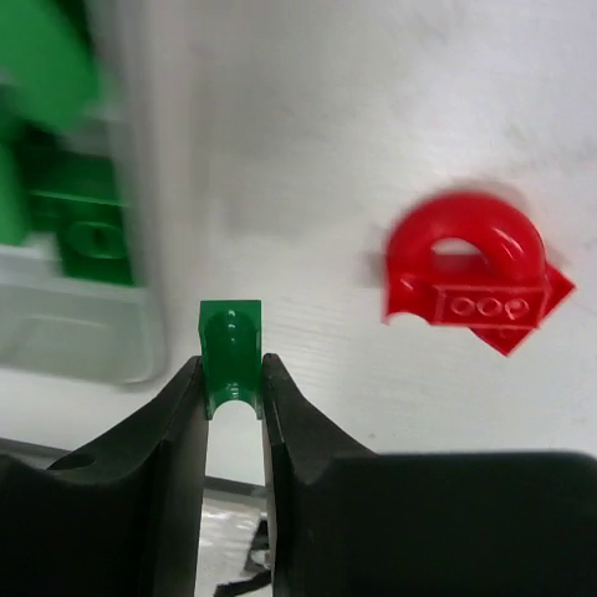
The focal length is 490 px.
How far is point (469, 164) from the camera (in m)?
0.145
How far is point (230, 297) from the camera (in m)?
0.195
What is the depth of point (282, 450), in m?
0.078
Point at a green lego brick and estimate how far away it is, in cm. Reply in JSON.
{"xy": [230, 323], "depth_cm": 13.1}
